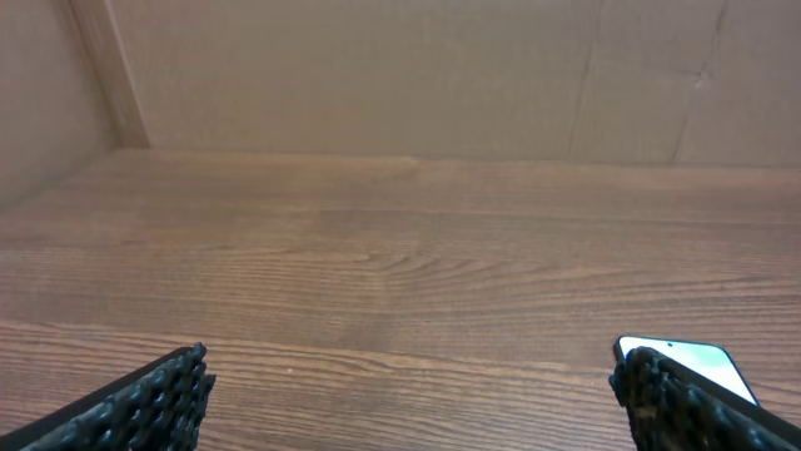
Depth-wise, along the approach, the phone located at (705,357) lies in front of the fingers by 146 mm.
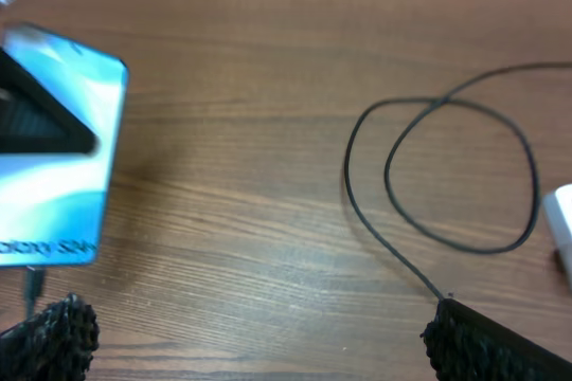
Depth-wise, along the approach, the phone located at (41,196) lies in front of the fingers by 135 mm.
